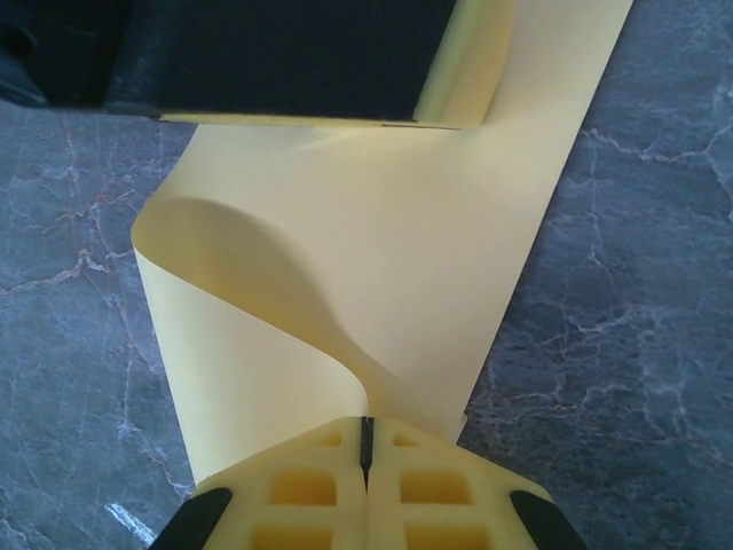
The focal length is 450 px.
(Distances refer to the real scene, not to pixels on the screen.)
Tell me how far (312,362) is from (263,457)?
0.034 metres

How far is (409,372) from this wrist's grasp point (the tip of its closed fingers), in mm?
16

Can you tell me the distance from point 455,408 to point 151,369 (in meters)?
0.086

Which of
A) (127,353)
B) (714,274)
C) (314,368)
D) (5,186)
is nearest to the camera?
(714,274)

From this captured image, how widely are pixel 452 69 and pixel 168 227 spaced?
9.0 cm

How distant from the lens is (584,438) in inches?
3.38

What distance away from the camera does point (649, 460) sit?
82mm

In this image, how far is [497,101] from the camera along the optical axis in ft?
0.305

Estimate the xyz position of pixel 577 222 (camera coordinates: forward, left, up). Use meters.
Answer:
(0.088, -0.041, 0.010)

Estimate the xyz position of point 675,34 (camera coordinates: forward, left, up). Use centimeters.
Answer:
(8.4, -5.8, 4.5)

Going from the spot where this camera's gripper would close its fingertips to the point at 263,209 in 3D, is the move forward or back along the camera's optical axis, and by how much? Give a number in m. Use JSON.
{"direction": "forward", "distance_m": 0.019}

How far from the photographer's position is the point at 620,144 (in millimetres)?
86

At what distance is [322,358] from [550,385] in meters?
0.049

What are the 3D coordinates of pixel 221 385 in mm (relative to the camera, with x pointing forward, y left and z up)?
(112, 38, -29)

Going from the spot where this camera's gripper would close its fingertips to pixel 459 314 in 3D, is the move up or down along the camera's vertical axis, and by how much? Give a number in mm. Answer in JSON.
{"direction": "up", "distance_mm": 26}

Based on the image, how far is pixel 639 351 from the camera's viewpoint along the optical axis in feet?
0.273

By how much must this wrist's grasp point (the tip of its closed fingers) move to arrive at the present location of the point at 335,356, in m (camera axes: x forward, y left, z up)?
(0.010, 0.009, 0.016)

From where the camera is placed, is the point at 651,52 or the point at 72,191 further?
the point at 72,191

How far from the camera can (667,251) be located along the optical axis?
8.3 centimetres

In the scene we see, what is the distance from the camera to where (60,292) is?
14.2 cm

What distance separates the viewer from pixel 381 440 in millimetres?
79

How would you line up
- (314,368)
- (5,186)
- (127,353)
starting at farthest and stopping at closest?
(5,186) > (127,353) > (314,368)

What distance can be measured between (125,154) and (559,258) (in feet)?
0.412

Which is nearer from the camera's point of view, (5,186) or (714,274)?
(714,274)

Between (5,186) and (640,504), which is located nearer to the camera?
(640,504)

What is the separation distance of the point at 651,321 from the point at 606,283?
1.0cm

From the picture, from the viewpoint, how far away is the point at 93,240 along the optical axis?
13.8cm
